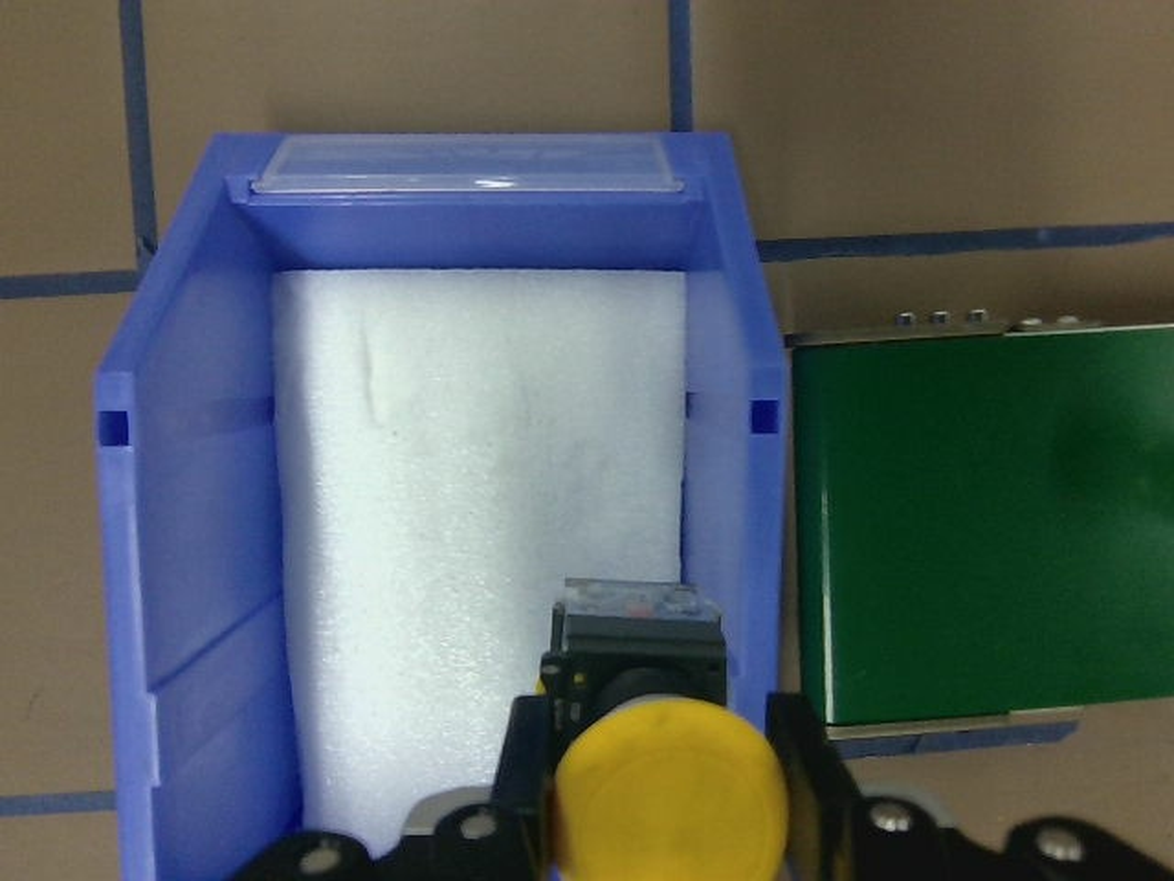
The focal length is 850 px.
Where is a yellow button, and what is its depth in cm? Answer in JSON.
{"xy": [670, 790], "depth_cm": 13.1}
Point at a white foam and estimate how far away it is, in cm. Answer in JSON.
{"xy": [483, 421], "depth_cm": 35.6}
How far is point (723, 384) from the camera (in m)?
0.284
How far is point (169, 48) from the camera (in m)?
0.369
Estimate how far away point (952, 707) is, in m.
0.332
